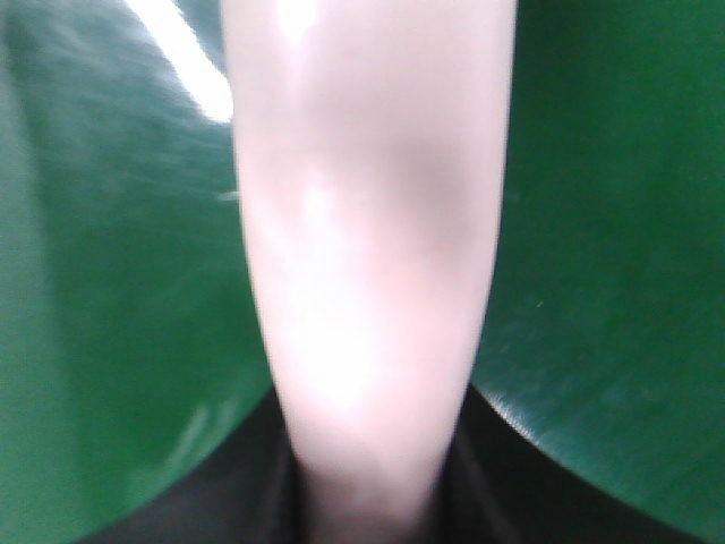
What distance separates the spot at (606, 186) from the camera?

It's roughly 16.6 centimeters from the lens.

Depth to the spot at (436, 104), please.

About 7.5 centimeters.

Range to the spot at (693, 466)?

About 19.4 centimeters from the camera.

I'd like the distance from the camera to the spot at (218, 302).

18.0 centimeters.

